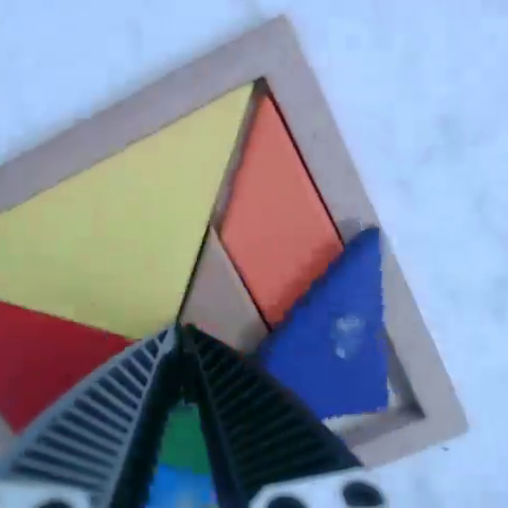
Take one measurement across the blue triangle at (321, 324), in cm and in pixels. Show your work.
Actual size ≈ 2.5 cm
Edge pixels: (277, 327), (382, 321)
Size in pixels = √((382 − 277)² + (327 − 321)²) = 105 px
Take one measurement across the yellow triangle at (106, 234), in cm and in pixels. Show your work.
Actual size ≈ 4.3 cm
Edge pixels: (75, 175), (157, 331)
Size in pixels = √((157 − 75)² + (331 − 175)²) = 176 px
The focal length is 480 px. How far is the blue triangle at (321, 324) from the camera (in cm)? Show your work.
Distance = focal length × actual size / size in pixels = 480 × 2.5 / 105 = 11.4 cm
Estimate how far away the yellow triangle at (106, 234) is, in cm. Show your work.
Distance = focal length × actual size / size in pixels = 480 × 4.3 / 176 = 11.7 cm
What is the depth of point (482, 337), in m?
0.131
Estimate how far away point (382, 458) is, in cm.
13.4
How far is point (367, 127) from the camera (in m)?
0.116
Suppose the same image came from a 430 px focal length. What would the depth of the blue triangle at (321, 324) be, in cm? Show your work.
Distance = focal length × actual size / size in pixels = 430 × 2.5 / 105 = 10.2 cm
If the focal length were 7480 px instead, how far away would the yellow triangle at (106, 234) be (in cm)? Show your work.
Distance = focal length × actual size / size in pixels = 7480 × 4.3 / 176 = 182.8 cm
